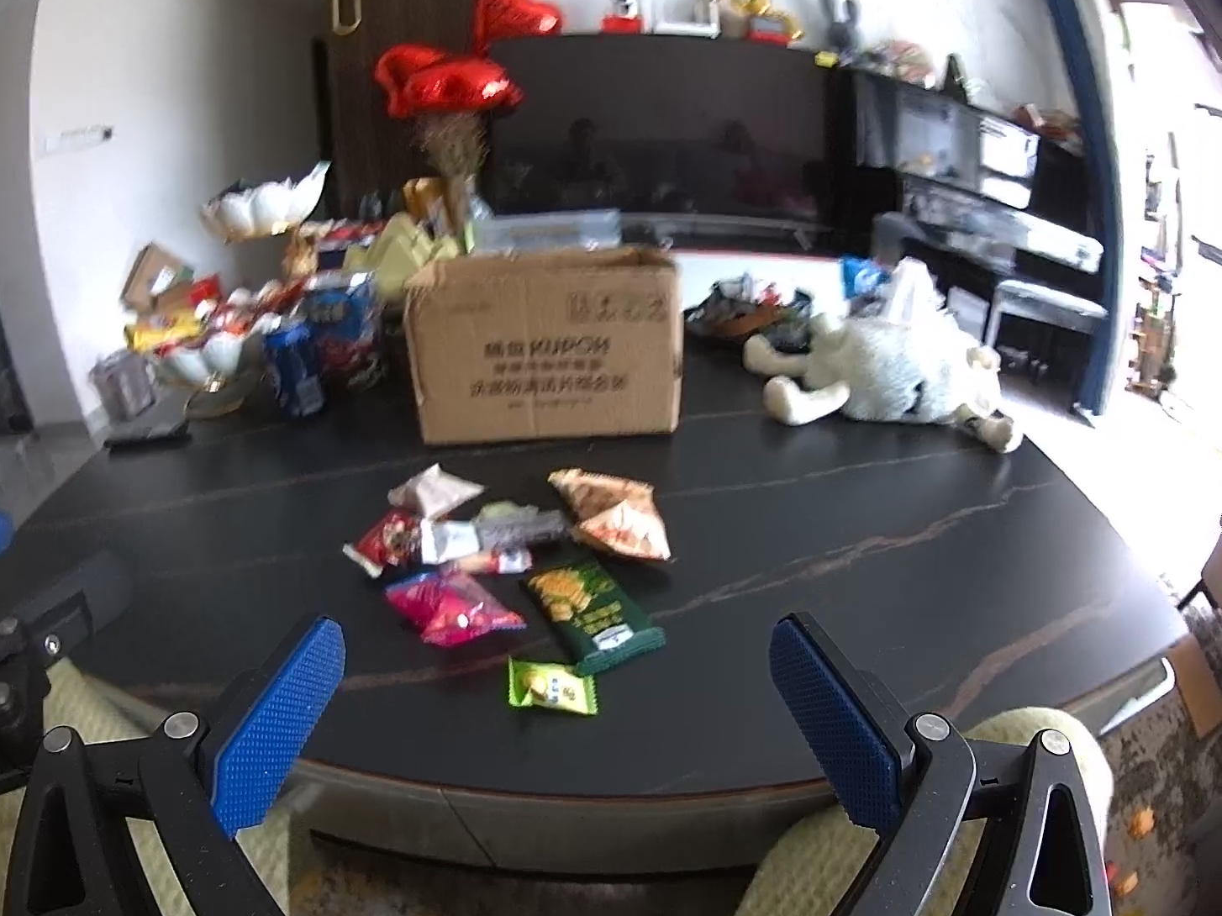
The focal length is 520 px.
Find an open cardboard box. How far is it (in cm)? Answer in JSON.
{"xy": [546, 353], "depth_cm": 42.7}
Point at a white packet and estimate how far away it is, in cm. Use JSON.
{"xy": [434, 487], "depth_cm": 37.8}
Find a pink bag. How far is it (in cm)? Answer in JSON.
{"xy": [450, 605], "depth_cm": 27.3}
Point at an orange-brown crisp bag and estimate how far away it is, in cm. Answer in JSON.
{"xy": [618, 513], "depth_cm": 32.5}
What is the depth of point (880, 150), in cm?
131.4
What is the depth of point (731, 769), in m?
0.208
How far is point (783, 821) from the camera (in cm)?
20.9
